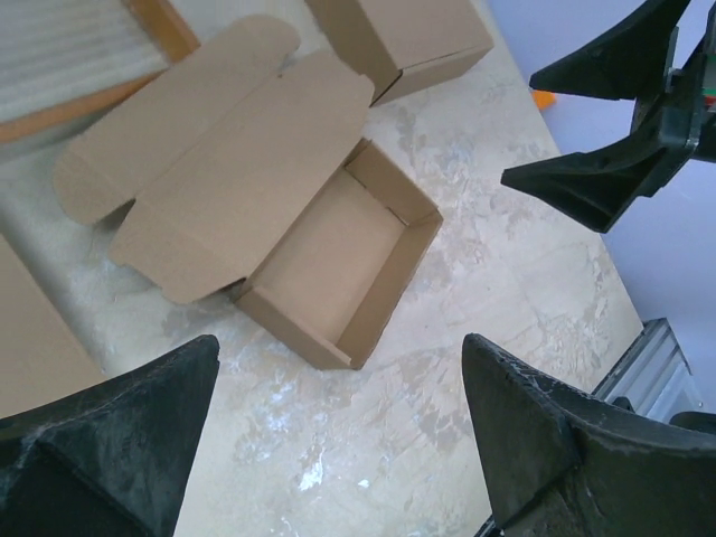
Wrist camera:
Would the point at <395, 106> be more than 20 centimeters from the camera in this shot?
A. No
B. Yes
B
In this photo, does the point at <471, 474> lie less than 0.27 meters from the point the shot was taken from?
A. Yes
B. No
B
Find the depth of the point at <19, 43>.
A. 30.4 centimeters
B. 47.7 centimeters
A
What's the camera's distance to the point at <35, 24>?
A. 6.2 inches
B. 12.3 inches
B
